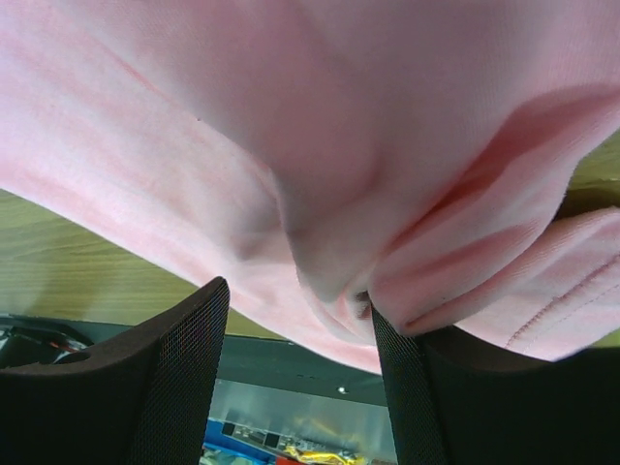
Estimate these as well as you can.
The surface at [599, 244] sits 0.100m from the camera.
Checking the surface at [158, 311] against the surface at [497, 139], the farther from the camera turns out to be the surface at [158, 311].
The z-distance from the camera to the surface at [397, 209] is 0.105m.
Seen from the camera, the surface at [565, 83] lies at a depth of 0.074m.
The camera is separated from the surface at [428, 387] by 0.074m.
